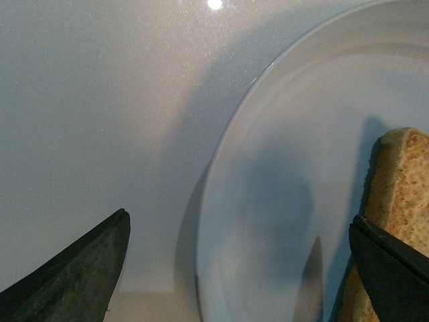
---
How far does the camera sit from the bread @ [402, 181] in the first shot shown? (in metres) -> 0.108
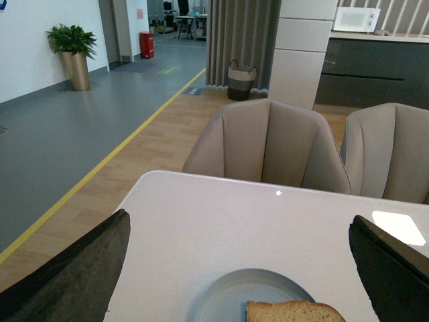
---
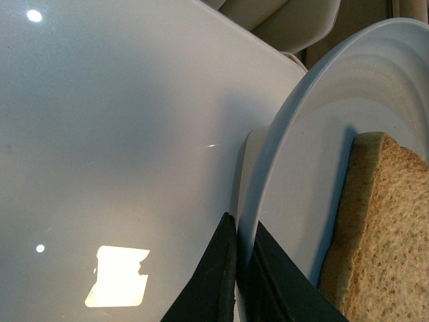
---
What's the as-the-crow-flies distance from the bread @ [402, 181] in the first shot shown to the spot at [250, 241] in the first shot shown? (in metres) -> 0.066
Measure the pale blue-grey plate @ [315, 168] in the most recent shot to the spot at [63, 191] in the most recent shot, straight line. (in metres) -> 0.315
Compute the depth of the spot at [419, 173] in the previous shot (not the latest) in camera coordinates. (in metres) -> 0.793
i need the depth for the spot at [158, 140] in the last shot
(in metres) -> 0.411
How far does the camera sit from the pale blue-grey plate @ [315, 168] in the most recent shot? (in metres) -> 0.126
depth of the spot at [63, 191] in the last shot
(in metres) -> 0.331
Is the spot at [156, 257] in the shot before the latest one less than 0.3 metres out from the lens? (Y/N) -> N.
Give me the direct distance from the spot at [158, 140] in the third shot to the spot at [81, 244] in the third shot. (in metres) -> 0.177
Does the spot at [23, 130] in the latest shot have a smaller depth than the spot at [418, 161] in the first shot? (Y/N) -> N.
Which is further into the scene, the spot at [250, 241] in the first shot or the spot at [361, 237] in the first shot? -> spot at [250, 241] in the first shot
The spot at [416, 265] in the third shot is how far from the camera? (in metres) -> 0.139
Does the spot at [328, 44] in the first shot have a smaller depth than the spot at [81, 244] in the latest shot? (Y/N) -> Y.
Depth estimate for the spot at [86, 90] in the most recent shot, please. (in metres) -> 0.362
